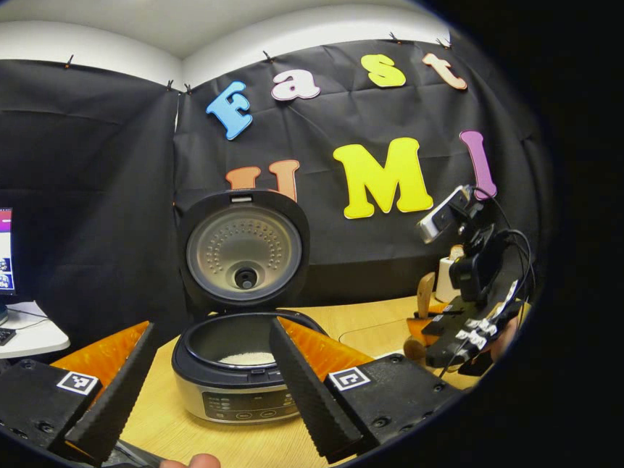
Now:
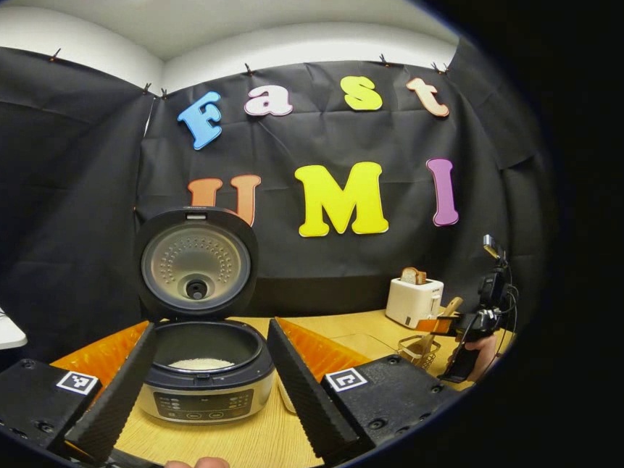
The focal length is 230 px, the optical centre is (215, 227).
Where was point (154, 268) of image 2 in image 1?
[200, 258]
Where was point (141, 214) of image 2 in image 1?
[181, 209]
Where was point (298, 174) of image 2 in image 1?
[336, 155]
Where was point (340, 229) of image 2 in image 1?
[385, 208]
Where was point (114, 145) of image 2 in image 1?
[145, 143]
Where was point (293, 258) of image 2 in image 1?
[341, 242]
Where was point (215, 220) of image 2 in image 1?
[262, 201]
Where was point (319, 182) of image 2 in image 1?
[359, 161]
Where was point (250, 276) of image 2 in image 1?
[301, 260]
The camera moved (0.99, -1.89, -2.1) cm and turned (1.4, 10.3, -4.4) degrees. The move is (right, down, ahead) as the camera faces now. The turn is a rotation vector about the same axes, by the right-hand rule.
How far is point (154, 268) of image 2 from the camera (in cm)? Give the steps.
Same point in image 1: (200, 258)
Lens distortion: too large to triangulate
Depth ~ 38.6 cm
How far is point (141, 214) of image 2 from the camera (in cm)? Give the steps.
Same point in image 1: (181, 209)
Lens distortion: small
Without the rotation = (181, 209) rotated by (-1.4, -10.3, 4.4) degrees = (139, 210)
Parallax in y = 210 - 214 = -4 px, too small to triangulate
Depth ~ 102.2 cm
